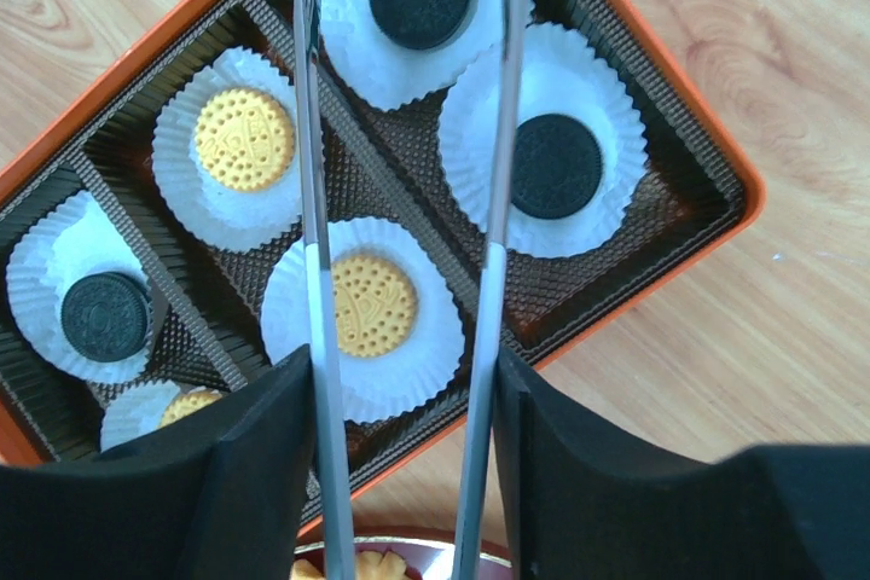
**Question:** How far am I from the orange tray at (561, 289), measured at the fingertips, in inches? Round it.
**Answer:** 4 in.

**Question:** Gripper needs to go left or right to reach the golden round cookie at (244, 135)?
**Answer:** Left.

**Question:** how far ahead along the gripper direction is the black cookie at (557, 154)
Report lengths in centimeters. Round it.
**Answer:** 11 cm.

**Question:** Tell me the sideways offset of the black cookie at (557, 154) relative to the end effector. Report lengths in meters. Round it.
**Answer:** Right: 0.06 m.

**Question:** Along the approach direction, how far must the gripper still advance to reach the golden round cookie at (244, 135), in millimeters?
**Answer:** 132 mm.

